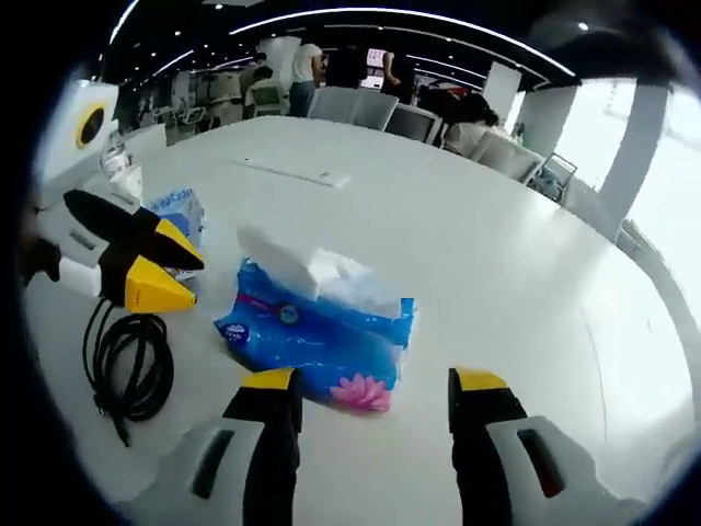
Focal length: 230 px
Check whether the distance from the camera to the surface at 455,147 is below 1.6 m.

Yes

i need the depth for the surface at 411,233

0.312 m.

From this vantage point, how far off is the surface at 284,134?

Its depth is about 0.640 m.

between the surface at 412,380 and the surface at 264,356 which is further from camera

I'd go with the surface at 412,380.

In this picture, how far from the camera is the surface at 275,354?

It's about 0.139 m away.

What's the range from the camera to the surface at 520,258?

The depth is 0.334 m.

